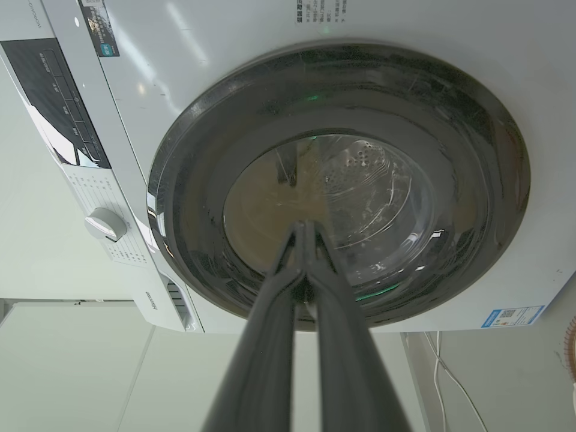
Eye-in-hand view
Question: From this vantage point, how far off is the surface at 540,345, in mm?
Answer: Close to 611 millimetres.

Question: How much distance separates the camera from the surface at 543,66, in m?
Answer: Roughly 0.295 metres from the viewpoint.

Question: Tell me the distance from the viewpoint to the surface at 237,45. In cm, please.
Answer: The camera is 29.3 centimetres from the surface at 237,45.

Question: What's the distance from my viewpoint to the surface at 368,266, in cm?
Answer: 53.6 centimetres or so.

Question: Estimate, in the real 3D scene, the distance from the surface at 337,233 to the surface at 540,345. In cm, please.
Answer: Best guess: 54.6 centimetres.

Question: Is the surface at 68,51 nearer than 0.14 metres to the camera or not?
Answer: nope

